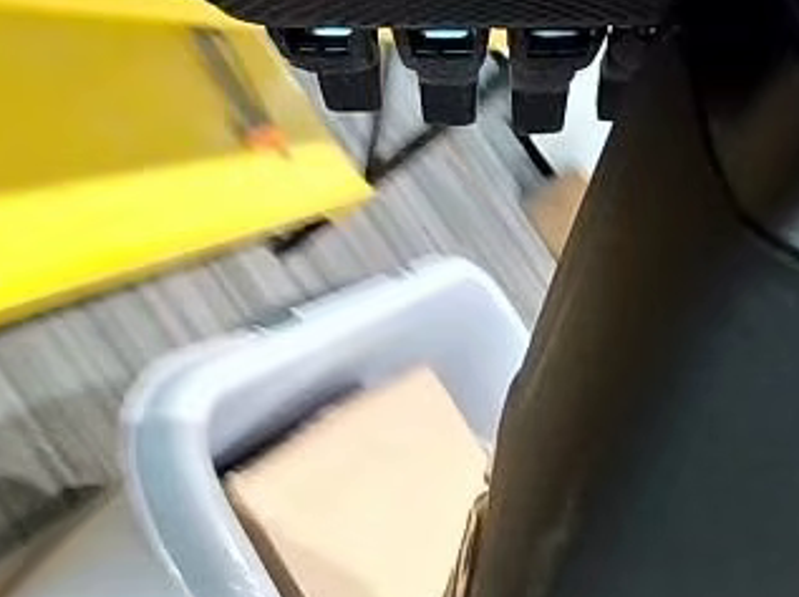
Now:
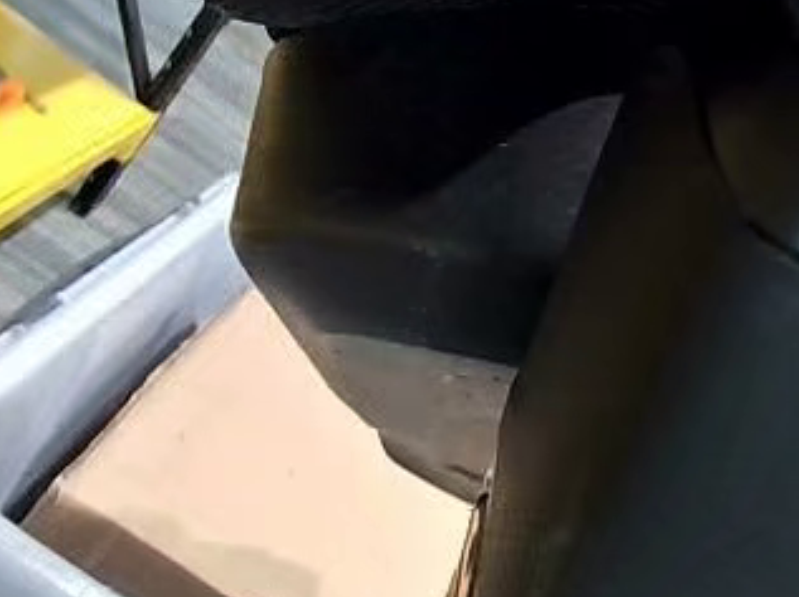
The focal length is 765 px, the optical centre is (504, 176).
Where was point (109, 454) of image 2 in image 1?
[284, 463]
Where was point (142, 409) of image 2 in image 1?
[319, 433]
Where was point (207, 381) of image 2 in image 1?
[373, 430]
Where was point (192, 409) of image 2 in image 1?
[356, 449]
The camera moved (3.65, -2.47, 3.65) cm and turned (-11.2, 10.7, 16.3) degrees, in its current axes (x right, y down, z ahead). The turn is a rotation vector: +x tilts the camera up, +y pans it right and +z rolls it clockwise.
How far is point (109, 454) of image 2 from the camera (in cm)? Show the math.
In image 1: (284, 463)
Lens distortion: small
Corrected for the turn = (284, 463) rotated by (11.2, -10.7, -16.3) degrees = (211, 385)
Shift in x = 211 - 109 = 102 px
Pixels from centre = 211 - 504 = -293 px
Depth = (focal length * move right - pixels from centre * move ahead) / shift = (765 * 3.65 - (-293) * 3.65) / 102 = (2792.25 - (-1069.45)) / 102 = 3861.7 / 102 = 37.9 cm
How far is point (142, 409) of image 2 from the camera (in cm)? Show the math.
In image 1: (319, 433)
Lens distortion: small
Corrected for the turn = (319, 433) rotated by (11.2, -10.7, -16.3) degrees = (236, 347)
Shift in x = 236 - 142 = 94 px
Pixels from centre = 236 - 504 = -268 px
Depth = (focal length * move right - pixels from centre * move ahead) / shift = (765 * 3.65 - (-268) * 3.65) / 94 = (2792.25 - (-978.2)) / 94 = 3770.45 / 94 = 40.1 cm
